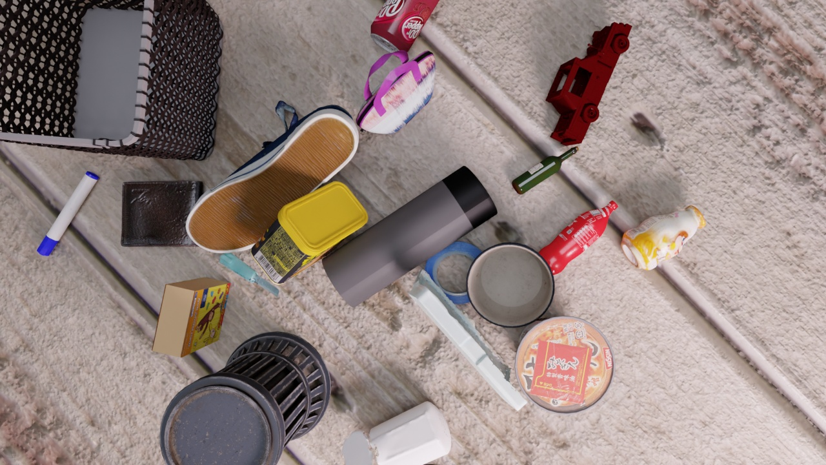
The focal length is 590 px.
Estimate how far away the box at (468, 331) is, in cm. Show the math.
Endpoints: (415, 280), (525, 404)
Real span ≈ 22.0 cm
Apparent span = √((525 - 415)² + (404 - 280)²) = 166 px
Depth = focal length × real span / apparent span = 590 × 22.0 / 166 = 78.2 cm
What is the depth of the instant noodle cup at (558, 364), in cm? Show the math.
Endpoints: (515, 364), (613, 364)
Real span ≈ 13.2 cm
Apparent span = 613 - 515 = 98 px
Depth = focal length × real span / apparent span = 590 × 13.2 / 98 = 79.5 cm
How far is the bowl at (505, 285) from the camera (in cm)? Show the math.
Endpoints: (466, 285), (554, 285)
Real span ≈ 12.1 cm
Apparent span = 554 - 466 = 88 px
Depth = focal length × real span / apparent span = 590 × 12.1 / 88 = 81.1 cm
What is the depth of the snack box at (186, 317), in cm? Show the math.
Endpoints: (199, 278), (182, 357)
Real span ≈ 11.2 cm
Apparent span = √((199 - 182)² + (357 - 278)²) = 81 px
Depth = focal length × real span / apparent span = 590 × 11.2 / 81 = 81.6 cm
